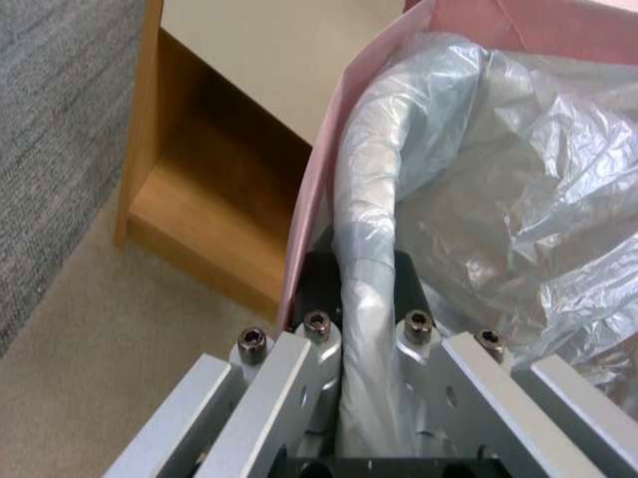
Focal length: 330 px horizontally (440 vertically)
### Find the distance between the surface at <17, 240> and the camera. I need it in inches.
15 in

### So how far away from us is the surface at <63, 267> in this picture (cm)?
40 cm

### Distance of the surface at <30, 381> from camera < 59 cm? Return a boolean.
true

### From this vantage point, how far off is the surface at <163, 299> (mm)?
451 mm

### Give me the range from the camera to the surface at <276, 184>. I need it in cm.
58 cm

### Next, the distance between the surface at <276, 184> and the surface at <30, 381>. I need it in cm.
38 cm

